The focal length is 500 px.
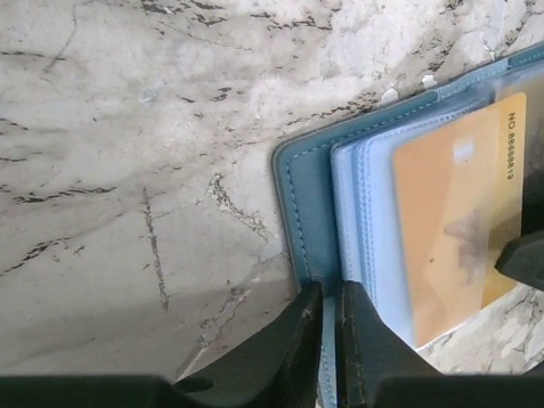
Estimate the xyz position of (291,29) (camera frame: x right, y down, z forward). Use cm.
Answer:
(0.5, -4.1, 12.0)

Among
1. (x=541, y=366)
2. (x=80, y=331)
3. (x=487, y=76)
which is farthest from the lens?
(x=541, y=366)

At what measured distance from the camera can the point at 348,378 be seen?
0.248 feet

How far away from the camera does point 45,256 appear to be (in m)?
0.11

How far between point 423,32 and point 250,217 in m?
0.07

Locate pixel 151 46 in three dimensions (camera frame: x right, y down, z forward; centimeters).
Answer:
(-2.3, -3.1, 10.5)

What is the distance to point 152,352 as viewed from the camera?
128 mm

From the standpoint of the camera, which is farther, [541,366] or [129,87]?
[541,366]

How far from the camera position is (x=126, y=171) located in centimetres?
11.0

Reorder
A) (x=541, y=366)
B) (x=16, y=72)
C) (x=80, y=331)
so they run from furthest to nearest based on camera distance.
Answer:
1. (x=541, y=366)
2. (x=80, y=331)
3. (x=16, y=72)

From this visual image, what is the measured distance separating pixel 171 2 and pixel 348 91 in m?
0.05

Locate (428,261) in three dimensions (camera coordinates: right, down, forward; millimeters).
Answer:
(53, 19, 160)

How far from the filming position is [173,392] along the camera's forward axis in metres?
0.04

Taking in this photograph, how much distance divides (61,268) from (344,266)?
7.4 cm

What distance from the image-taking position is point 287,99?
12.6 centimetres

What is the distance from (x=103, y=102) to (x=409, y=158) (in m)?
0.08

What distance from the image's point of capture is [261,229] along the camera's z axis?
0.439ft

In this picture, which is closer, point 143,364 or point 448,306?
point 143,364

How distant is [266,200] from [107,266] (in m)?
0.04

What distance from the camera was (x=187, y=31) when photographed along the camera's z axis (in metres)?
0.11

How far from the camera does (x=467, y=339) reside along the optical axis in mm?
222

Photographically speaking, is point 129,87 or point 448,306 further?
point 448,306
